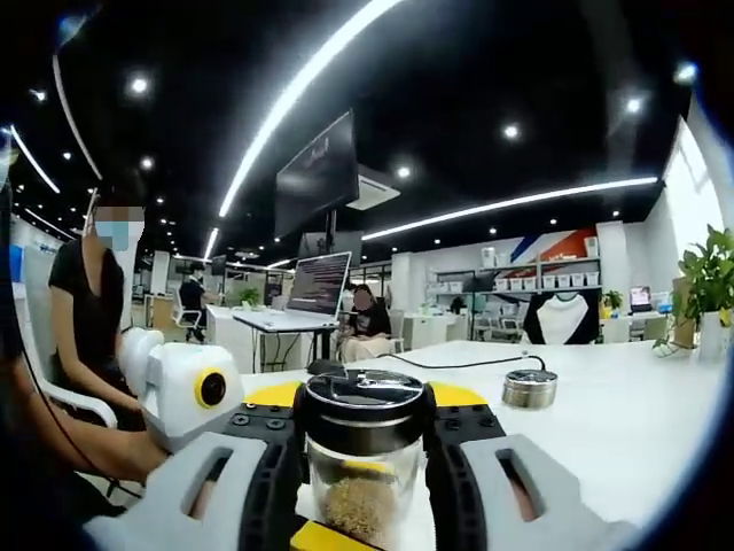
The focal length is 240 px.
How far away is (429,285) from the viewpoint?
5725mm

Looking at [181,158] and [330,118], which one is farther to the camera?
[181,158]

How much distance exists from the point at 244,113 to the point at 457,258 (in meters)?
5.17

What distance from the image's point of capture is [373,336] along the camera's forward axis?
224.4 cm

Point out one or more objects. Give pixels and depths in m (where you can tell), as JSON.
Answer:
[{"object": "person", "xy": [92, 297]}, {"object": "low silver-lidded jar", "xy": [530, 389], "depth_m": 0.148}]

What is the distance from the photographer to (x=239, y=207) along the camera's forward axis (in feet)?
14.18

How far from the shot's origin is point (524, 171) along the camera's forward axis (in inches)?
110.50

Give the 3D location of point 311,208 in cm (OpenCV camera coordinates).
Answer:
(-19.5, -24.7, 85.4)

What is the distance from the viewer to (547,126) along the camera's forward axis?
179.6cm

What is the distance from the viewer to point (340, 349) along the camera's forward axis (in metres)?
2.10

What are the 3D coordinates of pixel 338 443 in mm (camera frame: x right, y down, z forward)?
(-10, 67, 80)

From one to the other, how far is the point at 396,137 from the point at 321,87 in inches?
43.69

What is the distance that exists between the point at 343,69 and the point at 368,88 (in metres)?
0.34

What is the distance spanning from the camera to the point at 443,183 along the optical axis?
3500 mm

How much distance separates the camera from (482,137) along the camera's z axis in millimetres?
2325

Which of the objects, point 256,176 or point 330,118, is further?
point 256,176

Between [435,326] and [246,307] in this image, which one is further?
[435,326]

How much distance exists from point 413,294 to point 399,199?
8.317ft
